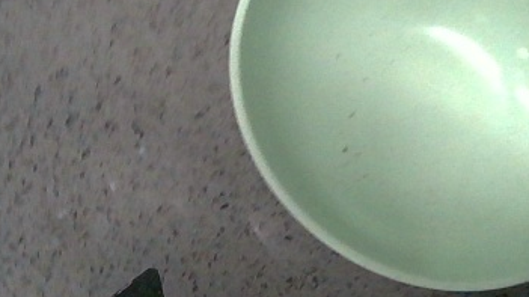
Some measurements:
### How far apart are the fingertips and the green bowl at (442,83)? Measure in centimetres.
14.1 cm

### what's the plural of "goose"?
geese

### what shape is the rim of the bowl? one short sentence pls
The rim is curved, like part of a circle.

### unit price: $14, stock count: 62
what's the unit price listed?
$14

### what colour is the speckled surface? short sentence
It's a greyish brown with darker specks.

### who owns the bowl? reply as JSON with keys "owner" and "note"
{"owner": null, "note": "can't tell from the photo"}

